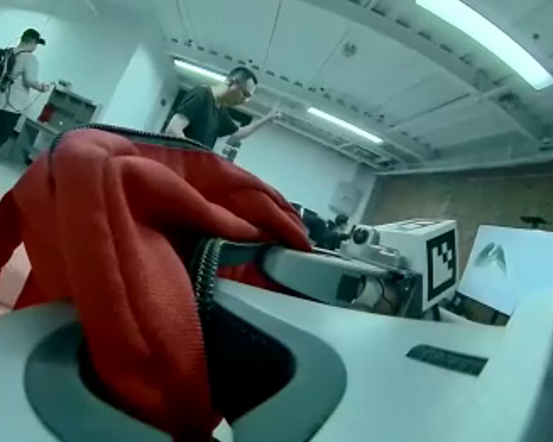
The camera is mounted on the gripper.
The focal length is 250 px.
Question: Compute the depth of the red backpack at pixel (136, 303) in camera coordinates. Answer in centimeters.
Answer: Approximately 6.9 centimeters.

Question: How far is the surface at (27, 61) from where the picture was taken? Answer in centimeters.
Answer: 129.5 centimeters.

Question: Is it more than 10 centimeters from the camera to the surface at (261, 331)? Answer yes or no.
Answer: No

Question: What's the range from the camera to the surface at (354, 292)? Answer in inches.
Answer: 8.6 inches, roughly.

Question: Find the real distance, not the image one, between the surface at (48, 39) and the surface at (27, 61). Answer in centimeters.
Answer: Around 181.7 centimeters, point to point.

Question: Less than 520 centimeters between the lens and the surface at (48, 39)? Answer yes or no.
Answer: Yes

